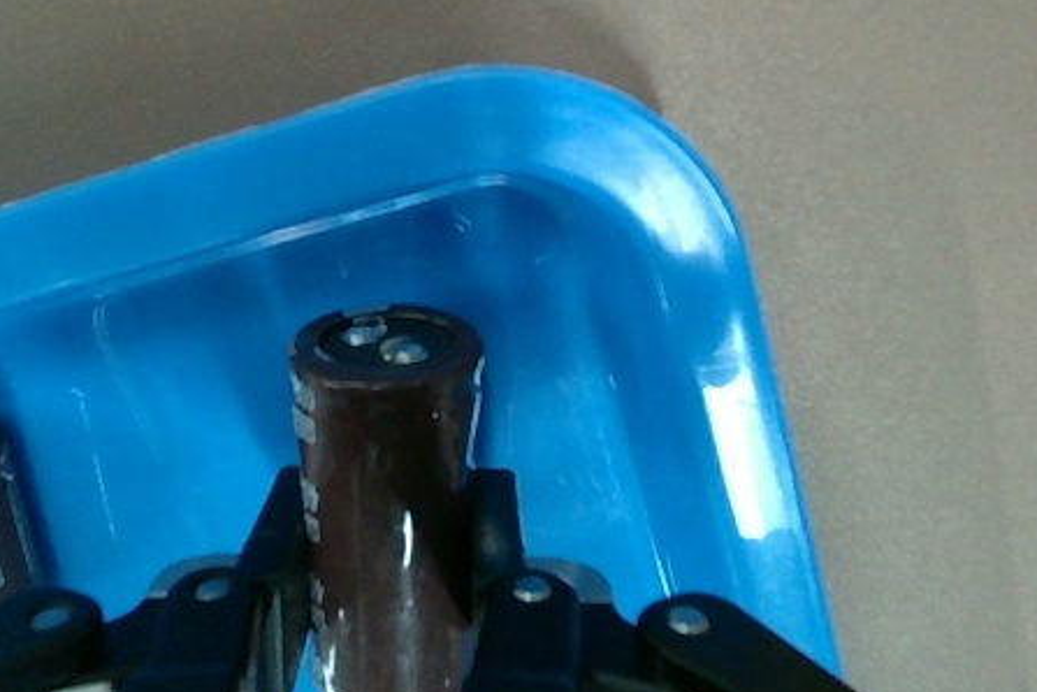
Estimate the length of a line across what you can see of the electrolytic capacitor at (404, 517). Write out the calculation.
True size ≈ 2.4 cm
Opposite edges: (305, 517), (469, 517)
Apparent size = 469 - 305 = 164 px
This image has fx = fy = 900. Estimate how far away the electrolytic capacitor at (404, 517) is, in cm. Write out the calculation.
Distance from the camera = focal length * true size / apparent size = 900 * 2.4 / 164 = 13.2 cm
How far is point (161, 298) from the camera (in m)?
0.161
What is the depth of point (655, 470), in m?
0.163
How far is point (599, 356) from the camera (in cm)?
15.9
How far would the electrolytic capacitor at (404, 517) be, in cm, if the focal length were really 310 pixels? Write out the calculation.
Distance from the camera = focal length * true size / apparent size = 310 * 2.4 / 164 = 4.5 cm
